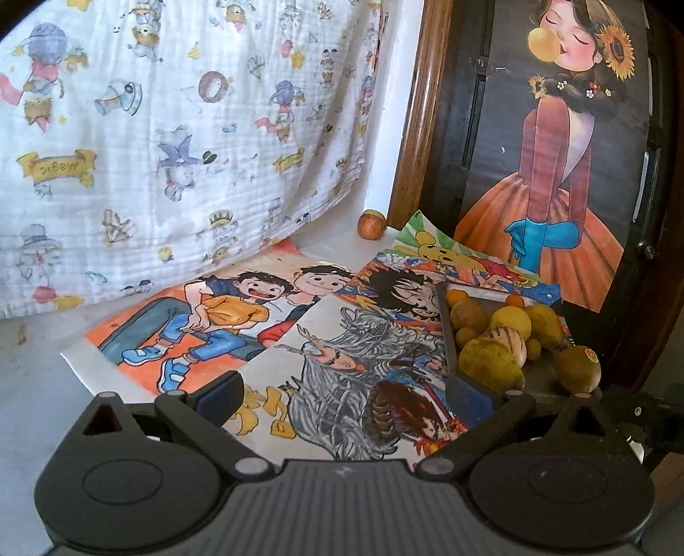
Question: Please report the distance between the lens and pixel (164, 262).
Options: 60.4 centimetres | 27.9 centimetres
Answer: 27.9 centimetres

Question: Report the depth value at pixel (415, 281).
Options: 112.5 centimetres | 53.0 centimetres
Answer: 53.0 centimetres

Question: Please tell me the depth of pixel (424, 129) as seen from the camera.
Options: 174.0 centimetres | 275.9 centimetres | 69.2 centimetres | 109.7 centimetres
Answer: 69.2 centimetres

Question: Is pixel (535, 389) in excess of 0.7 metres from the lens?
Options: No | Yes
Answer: No

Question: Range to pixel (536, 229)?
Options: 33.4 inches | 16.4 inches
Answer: 33.4 inches

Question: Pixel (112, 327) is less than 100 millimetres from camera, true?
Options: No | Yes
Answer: No

